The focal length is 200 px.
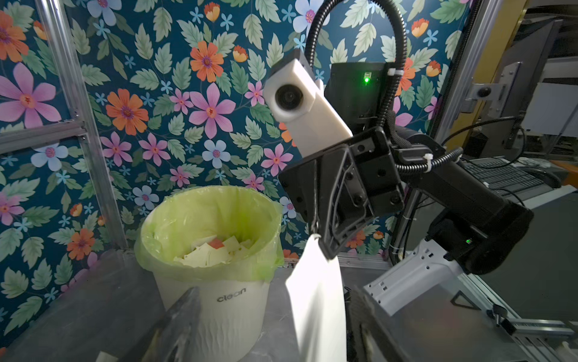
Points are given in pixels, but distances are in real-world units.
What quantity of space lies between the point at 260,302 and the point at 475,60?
0.735m

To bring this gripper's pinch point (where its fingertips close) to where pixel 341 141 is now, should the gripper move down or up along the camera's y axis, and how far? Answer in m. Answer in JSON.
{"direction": "up", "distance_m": 0.084}

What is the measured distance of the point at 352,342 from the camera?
23.1 cm

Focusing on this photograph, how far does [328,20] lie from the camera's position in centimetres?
49.3

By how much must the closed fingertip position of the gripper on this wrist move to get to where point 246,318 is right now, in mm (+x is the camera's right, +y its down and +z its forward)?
(-63, 197, 299)

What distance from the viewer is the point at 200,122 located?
59.7 cm

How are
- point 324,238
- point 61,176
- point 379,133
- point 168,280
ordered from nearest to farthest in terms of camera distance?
point 324,238
point 379,133
point 168,280
point 61,176

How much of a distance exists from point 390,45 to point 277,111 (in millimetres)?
523

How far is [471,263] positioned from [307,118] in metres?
0.377

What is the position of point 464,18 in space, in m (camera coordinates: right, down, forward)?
(0.450, -0.371, 0.490)

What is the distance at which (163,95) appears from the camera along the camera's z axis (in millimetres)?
571

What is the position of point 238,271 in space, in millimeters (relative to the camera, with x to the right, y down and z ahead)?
(-65, 131, 321)

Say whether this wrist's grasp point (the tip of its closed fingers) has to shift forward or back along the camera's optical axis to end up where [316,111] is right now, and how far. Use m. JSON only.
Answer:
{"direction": "forward", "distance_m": 0.071}

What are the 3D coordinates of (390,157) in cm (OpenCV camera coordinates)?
(9.3, -1.9, 16.9)

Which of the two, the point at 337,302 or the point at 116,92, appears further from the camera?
the point at 116,92

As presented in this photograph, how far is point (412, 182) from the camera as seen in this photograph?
271mm

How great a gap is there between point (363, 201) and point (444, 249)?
31.4cm

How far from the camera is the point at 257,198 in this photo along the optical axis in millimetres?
485

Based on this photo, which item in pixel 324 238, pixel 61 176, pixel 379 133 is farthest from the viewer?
pixel 61 176

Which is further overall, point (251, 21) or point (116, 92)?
point (116, 92)

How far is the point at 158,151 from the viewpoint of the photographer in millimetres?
634

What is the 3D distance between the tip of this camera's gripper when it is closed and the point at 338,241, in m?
0.063

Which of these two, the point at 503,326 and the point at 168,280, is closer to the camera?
the point at 168,280

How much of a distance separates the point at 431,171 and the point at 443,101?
16.30 inches

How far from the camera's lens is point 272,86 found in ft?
0.512

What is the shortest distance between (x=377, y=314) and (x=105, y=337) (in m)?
0.674

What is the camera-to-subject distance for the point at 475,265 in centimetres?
33.0
